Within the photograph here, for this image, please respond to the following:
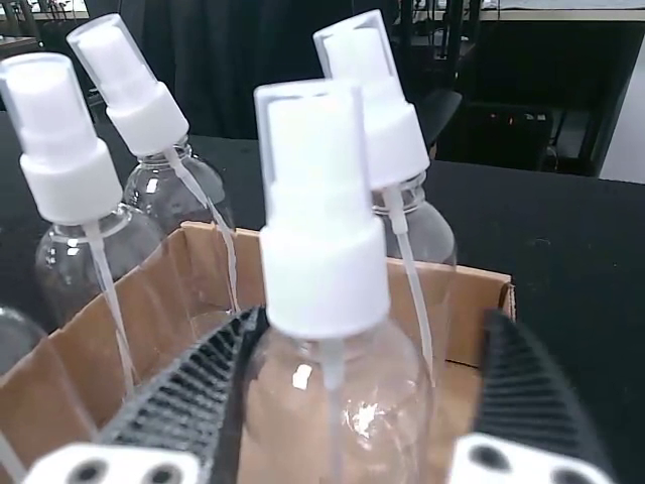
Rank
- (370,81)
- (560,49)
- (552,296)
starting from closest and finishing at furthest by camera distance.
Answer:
(370,81) → (552,296) → (560,49)

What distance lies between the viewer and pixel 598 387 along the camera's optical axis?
0.609ft

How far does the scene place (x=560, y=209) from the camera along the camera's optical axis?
0.926 ft

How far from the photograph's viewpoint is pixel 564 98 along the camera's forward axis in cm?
138.4

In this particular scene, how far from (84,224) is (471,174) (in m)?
0.262

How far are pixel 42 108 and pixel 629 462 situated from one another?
0.216m

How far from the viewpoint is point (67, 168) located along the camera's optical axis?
120 mm

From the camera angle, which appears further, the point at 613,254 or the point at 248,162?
the point at 248,162

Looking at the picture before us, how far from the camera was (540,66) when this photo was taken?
1.345 metres

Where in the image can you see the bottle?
(323, 393)

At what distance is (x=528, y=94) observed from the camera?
1397mm

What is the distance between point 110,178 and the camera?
0.130 m

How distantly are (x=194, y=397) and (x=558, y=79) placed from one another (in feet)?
5.079

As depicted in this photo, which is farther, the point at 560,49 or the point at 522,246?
the point at 560,49

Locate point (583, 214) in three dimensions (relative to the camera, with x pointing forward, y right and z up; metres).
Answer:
(0.276, 0.160, 0.015)

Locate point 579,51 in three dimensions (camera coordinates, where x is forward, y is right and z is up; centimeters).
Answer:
(130.5, 74.9, 53.2)

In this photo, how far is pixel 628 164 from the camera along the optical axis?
1.519 meters

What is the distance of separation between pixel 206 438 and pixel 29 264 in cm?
25.6
